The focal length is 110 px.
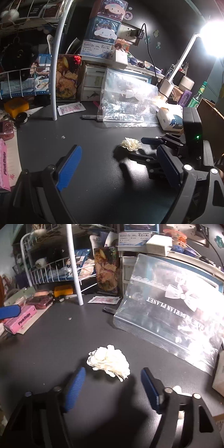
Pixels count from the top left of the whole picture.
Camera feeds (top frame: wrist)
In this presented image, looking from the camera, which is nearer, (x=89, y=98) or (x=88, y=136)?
(x=88, y=136)

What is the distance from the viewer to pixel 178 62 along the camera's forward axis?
393 mm

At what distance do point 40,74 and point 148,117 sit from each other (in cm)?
36.5

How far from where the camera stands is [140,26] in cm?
38.3

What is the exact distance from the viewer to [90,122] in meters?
0.291

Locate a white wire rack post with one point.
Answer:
[54,68]

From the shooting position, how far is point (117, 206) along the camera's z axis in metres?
0.132

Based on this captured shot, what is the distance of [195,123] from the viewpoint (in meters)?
0.108

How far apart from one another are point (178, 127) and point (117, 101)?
0.254 meters

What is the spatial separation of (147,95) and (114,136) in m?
0.197

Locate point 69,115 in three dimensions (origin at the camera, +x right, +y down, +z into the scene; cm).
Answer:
(-12.5, 0.9, 29.0)

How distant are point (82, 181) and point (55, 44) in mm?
262

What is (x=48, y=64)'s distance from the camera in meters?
0.218

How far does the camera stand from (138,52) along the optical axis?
0.475 metres

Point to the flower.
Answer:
(131, 144)

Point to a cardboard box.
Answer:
(218, 127)

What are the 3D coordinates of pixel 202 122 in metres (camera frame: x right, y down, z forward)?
(0.242, 0.026, 0.205)

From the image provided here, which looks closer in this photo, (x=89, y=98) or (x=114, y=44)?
(x=114, y=44)

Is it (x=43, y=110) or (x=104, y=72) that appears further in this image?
(x=104, y=72)

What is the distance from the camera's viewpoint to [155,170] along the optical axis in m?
0.148
